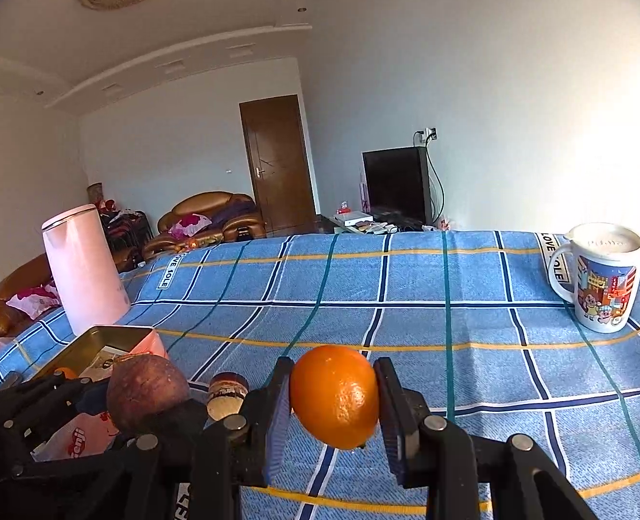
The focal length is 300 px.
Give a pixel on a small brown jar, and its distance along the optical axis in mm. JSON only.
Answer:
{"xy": [226, 393], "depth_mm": 196}

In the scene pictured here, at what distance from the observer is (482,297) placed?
30.3 centimetres

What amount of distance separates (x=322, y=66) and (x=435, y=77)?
2.151 m

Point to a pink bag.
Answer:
[83, 437]

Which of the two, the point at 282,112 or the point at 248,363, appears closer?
the point at 248,363

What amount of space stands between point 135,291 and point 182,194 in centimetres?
396.7

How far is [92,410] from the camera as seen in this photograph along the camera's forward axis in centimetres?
11.4

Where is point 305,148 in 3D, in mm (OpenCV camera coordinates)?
(-240, -1732, 4387)

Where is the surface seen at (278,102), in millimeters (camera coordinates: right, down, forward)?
(-641, -2426, 4081)

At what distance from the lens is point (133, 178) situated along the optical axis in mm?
3694

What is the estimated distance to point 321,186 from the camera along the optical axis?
13.776 feet

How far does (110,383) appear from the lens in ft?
0.382

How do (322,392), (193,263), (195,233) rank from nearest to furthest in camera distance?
(322,392) → (193,263) → (195,233)

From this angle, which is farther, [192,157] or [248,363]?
[192,157]

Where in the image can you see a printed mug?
[605, 277]

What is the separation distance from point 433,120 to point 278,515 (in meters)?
1.788

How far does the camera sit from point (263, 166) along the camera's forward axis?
4.287 m

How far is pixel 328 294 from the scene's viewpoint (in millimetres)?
369

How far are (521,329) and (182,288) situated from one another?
19.34 inches

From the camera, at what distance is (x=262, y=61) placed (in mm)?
3800
